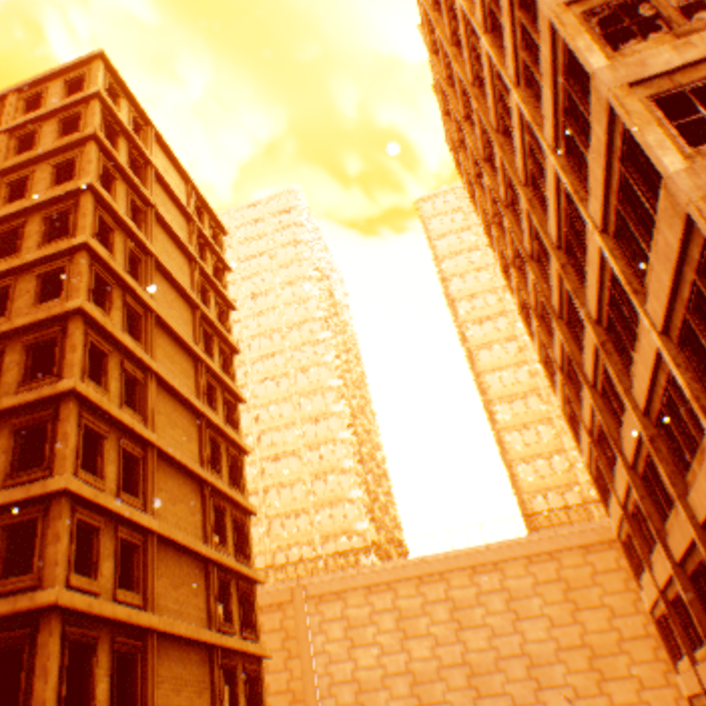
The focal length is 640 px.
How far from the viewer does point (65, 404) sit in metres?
19.5

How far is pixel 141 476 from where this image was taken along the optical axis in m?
23.0

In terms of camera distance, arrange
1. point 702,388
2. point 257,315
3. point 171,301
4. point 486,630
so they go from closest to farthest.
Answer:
point 702,388, point 171,301, point 486,630, point 257,315

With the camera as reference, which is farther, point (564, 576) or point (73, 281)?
point (564, 576)

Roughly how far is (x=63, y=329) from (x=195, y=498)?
9.78m

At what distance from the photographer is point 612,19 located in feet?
50.0

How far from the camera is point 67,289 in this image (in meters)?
21.7

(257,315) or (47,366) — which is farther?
(257,315)

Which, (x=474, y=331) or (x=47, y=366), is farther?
(x=474, y=331)

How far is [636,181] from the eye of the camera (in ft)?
46.2

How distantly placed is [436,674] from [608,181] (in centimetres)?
4418

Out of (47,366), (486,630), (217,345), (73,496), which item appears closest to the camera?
(73,496)

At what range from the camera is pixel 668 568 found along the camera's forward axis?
77.6 ft

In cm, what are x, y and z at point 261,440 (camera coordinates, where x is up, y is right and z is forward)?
(-896, -1054, 7227)

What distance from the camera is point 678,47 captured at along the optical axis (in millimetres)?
13033

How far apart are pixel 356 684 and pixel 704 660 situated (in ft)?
108

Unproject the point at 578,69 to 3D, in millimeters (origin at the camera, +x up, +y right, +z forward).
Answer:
(6556, 5048, 14739)

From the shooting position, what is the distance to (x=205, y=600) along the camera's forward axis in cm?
2607

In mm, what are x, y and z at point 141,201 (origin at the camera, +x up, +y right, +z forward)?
(7337, -10274, 29047)

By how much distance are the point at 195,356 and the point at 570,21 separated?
22039 millimetres

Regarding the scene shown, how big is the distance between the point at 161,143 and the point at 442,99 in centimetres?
1753

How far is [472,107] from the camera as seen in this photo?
2910 cm

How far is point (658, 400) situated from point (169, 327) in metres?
18.7
